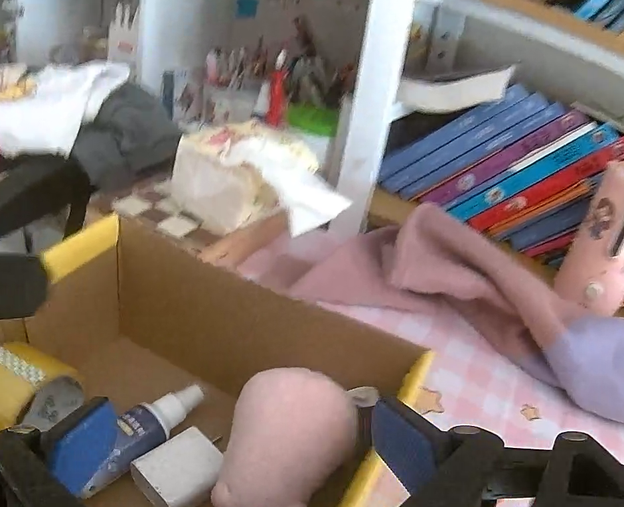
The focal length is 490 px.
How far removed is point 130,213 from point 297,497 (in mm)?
338

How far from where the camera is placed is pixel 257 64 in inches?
32.02

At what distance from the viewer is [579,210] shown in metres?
0.53

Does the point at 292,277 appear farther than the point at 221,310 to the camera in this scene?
Yes

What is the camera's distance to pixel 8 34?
36.42 inches

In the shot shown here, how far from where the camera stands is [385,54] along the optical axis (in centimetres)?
49.4

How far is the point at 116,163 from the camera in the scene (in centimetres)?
61.6

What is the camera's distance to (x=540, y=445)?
38.1 cm

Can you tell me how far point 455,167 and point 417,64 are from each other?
7.17 inches

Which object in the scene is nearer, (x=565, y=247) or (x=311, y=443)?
(x=311, y=443)

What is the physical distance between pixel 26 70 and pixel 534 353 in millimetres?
836

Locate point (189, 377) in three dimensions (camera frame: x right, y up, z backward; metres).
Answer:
(-0.094, -0.096, -0.368)

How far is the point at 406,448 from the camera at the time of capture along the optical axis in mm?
109

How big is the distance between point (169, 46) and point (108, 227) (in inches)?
22.18

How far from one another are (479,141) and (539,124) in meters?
0.08

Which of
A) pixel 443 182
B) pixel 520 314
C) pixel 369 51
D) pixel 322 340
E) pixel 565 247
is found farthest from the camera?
pixel 443 182

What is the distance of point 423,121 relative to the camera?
0.61 m

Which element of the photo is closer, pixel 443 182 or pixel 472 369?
pixel 472 369

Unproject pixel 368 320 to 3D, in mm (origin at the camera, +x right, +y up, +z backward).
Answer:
(56, -65, -482)

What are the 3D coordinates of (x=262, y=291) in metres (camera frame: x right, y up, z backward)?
(-0.031, -0.024, -0.307)

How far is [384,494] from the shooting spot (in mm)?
317

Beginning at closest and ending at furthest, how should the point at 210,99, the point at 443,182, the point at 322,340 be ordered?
the point at 322,340
the point at 443,182
the point at 210,99

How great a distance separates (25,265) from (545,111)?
0.56m
